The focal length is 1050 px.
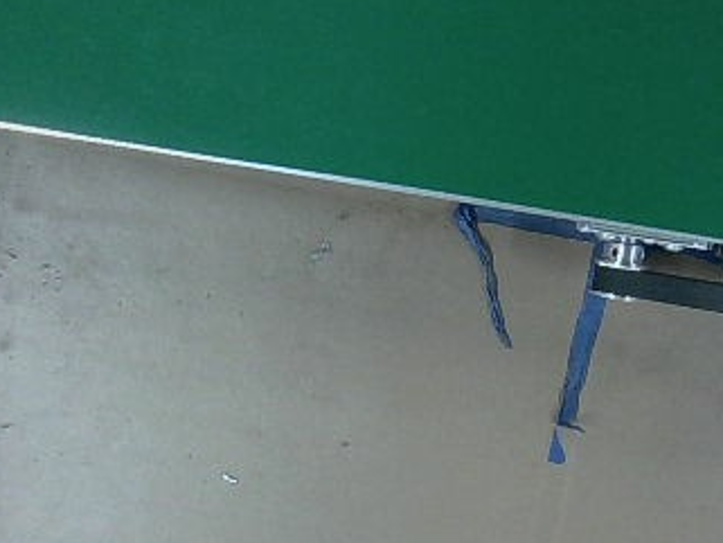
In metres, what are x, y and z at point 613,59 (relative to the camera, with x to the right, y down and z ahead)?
(0.088, -0.074, 0.369)

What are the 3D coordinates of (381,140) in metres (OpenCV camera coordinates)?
(0.007, -0.046, 0.376)

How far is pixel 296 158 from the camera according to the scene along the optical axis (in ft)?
1.240

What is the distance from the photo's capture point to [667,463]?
0.444m

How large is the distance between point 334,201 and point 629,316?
13.5cm

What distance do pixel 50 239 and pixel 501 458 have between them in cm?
21.4

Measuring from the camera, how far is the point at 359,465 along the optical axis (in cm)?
45.5

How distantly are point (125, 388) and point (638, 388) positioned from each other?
222 millimetres

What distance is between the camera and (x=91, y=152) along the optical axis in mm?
456

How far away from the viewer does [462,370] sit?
0.449 m

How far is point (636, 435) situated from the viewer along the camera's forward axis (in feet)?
1.457

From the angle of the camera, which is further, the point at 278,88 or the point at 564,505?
the point at 564,505

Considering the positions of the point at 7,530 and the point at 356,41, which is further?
the point at 7,530

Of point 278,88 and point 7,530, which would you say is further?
point 7,530

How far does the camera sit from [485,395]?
44.9cm

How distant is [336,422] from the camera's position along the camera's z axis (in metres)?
0.454

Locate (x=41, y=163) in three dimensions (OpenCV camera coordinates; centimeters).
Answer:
(-13.3, -4.4, 45.8)

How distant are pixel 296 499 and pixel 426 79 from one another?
0.635 feet

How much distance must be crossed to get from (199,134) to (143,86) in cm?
2.5

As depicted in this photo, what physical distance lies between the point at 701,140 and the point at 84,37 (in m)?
0.219

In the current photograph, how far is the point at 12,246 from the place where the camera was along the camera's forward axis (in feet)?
1.514
